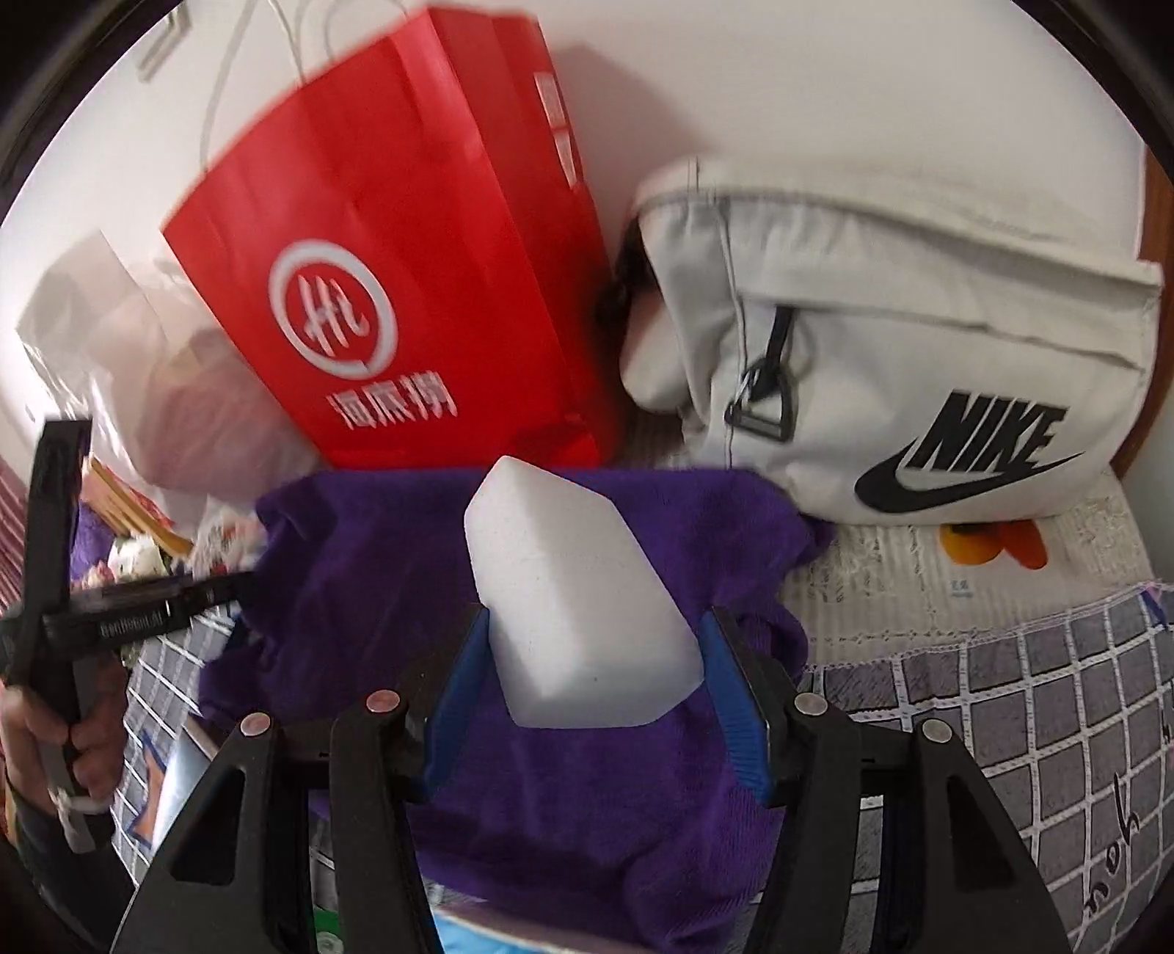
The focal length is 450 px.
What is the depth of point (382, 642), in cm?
23.9
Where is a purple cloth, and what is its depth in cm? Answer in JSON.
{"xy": [621, 833], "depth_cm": 15.0}
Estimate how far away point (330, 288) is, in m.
0.177
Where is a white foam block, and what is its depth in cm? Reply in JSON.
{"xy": [593, 643], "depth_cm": 9.5}
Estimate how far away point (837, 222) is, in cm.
13.0
